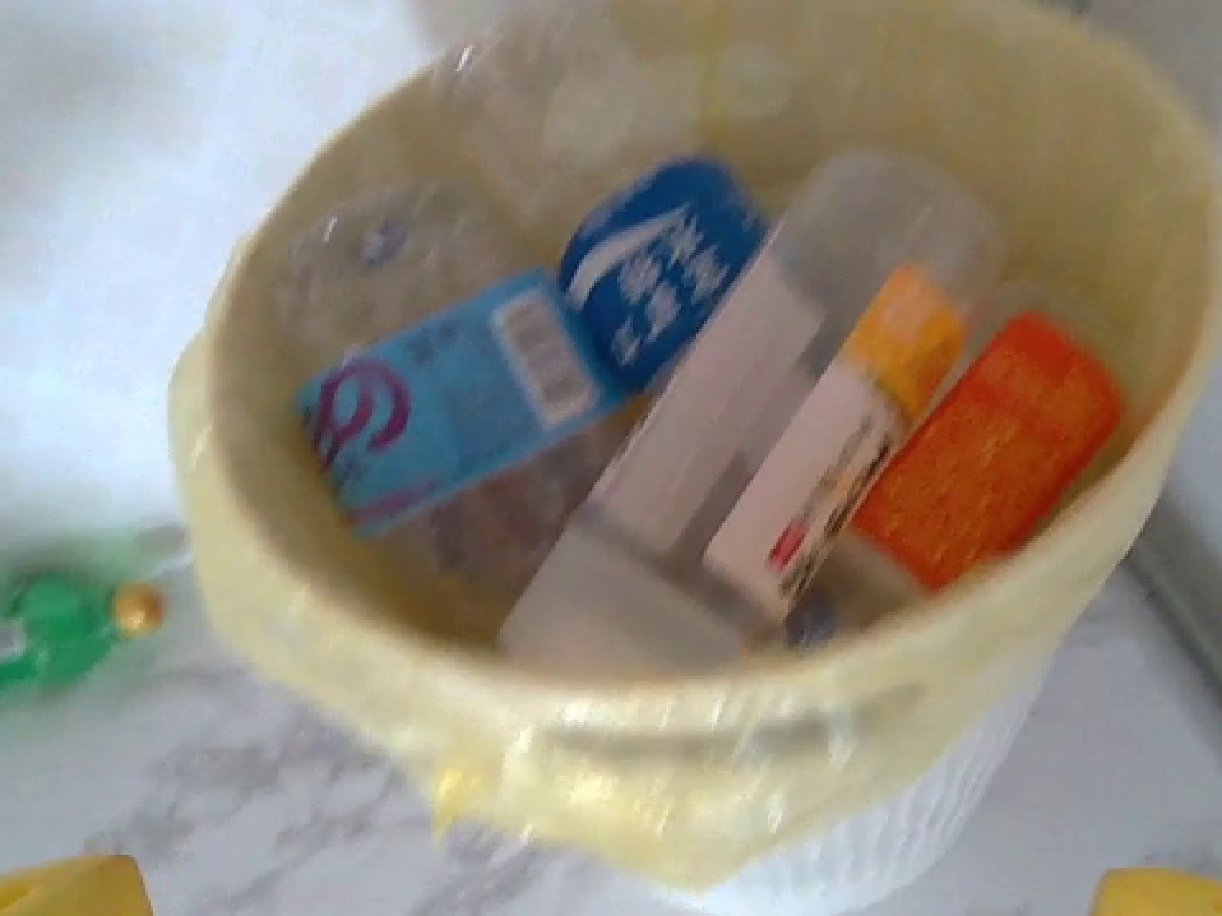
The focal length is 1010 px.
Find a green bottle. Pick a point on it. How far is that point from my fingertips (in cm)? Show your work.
Where the fingertips would meet: pixel (620, 914), depth ≈ 9.3 cm
Green bottle: pixel (29, 634), depth ≈ 55.9 cm
Ahead = object depth − fingertip depth = 55.9 − 9.3 = 46.6 cm
Right of the fingertips ≈ -32.9 cm
Down from the fingertips ≈ 2.4 cm
Distance = √(ahead² + right² + down²) = √(46.6² + (-32.9)² + 2.4²) = 57.1 cm
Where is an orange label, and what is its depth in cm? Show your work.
Pixel: (1031, 414)
Opposite edges: (903, 565), (1084, 350)
Size in the image = √((1084 − 903)² + (565 − 350)²) = 281 px
Real size ≈ 7.4 cm
Distance = focal length × real size ÷ size in the image = 1010 × 7.4 ÷ 281 = 26.6 cm
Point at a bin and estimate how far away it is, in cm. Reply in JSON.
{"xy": [781, 784], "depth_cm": 21.6}
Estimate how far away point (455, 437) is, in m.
0.29
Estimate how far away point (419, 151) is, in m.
0.33
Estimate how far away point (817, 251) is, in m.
0.25
